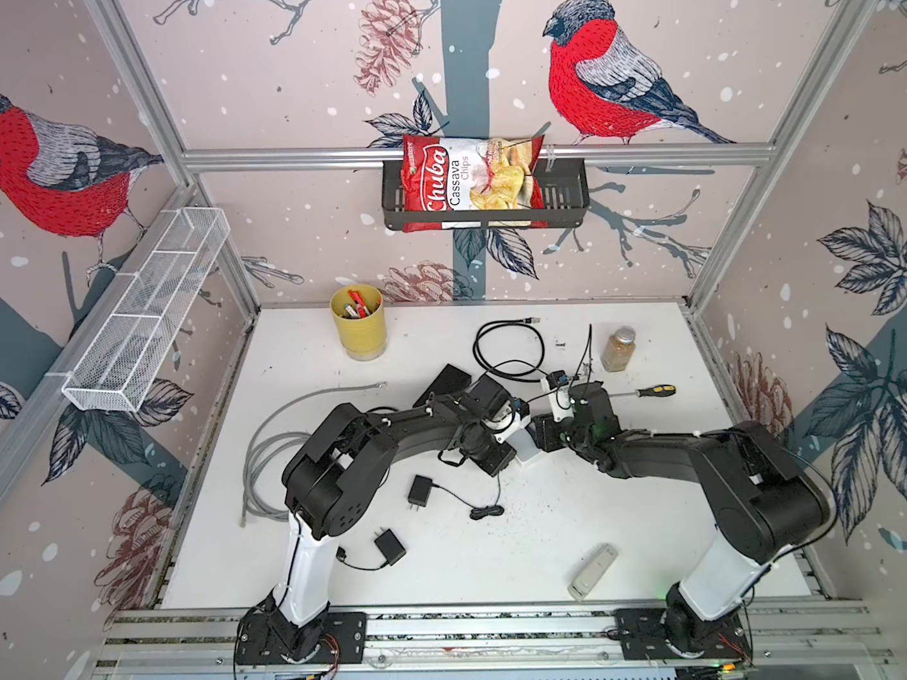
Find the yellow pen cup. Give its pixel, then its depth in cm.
(360, 311), 106.4 cm
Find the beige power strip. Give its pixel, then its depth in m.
(593, 572), 0.780 m
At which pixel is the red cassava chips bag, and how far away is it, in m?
(439, 174), 0.891 m
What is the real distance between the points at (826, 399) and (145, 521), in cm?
126.0
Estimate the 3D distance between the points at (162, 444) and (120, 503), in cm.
13.4
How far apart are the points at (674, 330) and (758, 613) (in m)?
0.644
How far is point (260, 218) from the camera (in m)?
1.079
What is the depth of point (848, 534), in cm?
80.5
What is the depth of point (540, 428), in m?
0.871
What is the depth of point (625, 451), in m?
0.679
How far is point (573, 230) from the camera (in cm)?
112.4
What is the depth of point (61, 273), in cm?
68.9
